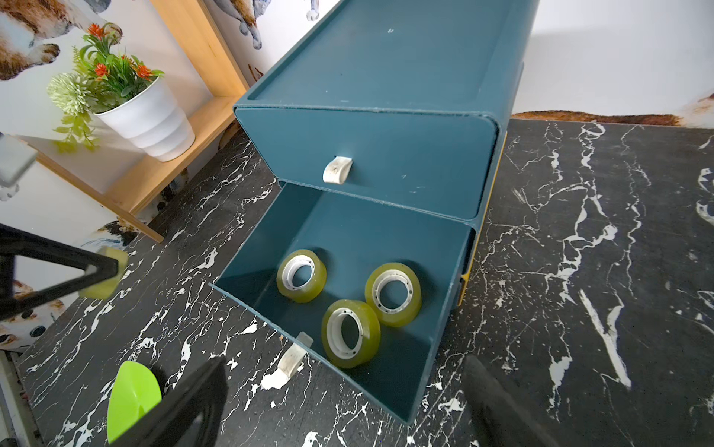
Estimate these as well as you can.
Pixel [584, 205] closer than 100 mm to the lens?
1) Yes
2) No
2
I want to know how far pixel [113, 143] is from the camera.
1) 1135 mm
2) 1681 mm
3) 517 mm
4) 766 mm
3
Guess how far pixel [350, 366] is from the lens.
1) 124 mm
2) 195 mm
2
